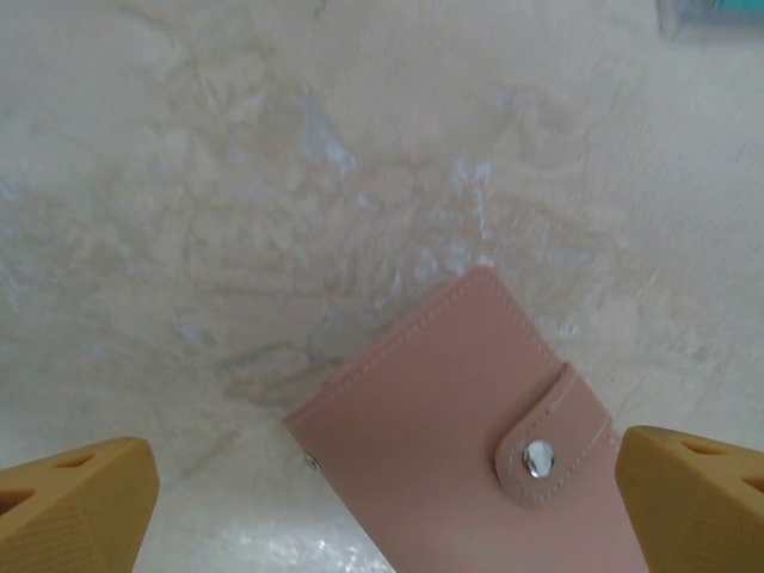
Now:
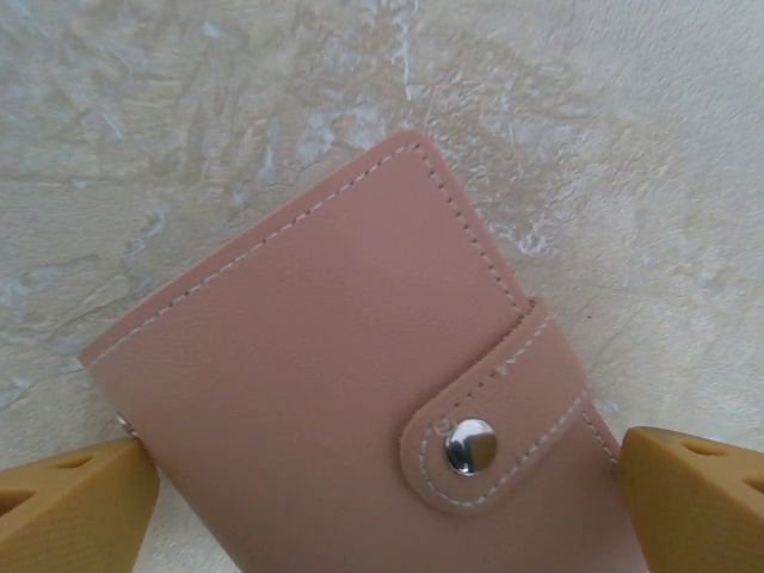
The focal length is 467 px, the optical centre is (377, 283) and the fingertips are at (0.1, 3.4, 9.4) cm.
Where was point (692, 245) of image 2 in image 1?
[679, 329]
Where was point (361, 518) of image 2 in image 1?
[475, 511]
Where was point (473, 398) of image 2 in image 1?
[537, 427]
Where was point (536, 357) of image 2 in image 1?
[572, 400]
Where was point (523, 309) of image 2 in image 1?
[560, 370]
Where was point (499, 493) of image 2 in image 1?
[560, 489]
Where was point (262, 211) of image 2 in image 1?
[393, 313]
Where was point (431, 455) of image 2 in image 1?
[515, 465]
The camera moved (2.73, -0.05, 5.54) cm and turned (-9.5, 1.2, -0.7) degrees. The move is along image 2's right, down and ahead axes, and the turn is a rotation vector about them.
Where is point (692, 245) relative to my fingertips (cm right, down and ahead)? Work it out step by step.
In image 1: (679, 329)
Lens distortion: small
With the camera's turn undone = (679, 329) rotated by (9.5, -1.2, 0.7) degrees = (664, 255)
Disparity in x = 664 - 692 = -28 px
Pixels from centre = 664 - 377 = 287 px
Depth = (focal length × move right - pixels from centre × move ahead) / disparity = (467 × 2.73 - 287 × 5.54) / (-28) = (1274.91 - 1589.98) / (-28) = -315.07 / (-28) = 11.3 cm
Right of the camera = (x - centre x) × depth / focal length = (692 - 377) × 11.3 / 467 = 7.6 cm
Down from the camera = (y - centre y) × depth / focal length = (245 - 283) × 11.3 / 467 = -0.9 cm
Offset = (right, down, depth) - fingertips = (7.6, -0.9, 11.3) - (0.1, 3.4, 9.4) = (7.5, -4.3, 1.9) cm
If I closed now, would that point be between the fingertips? no
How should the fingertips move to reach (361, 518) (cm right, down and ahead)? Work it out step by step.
In image 1: (475, 511)
Lens distortion: small
With the camera's turn undone = (475, 511) rotated by (9.5, -1.2, 0.7) degrees = (457, 422)
Disparity in x = 457 - 361 = 96 px
Pixels from centre = 457 - 377 = 80 px
Depth = (focal length × move right - pixels from centre × move ahead) / disparity = (467 × 2.73 - 80 × 5.54) / 96 = (1274.91 - 443.2) / 96 = 831.71 / 96 = 8.7 cm
Right of the camera = (x - centre x) × depth / focal length = (361 - 377) × 8.7 / 467 = -0.3 cm
Down from the camera = (y - centre y) × depth / focal length = (518 - 283) × 8.7 / 467 = 4.4 cm
Offset = (right, down, depth) - fingertips = (-0.3, 4.4, 8.7) - (0.1, 3.4, 9.4) = (-0.4, 1.0, -0.7) cm
If I closed now, would that point be between the fingertips? yes
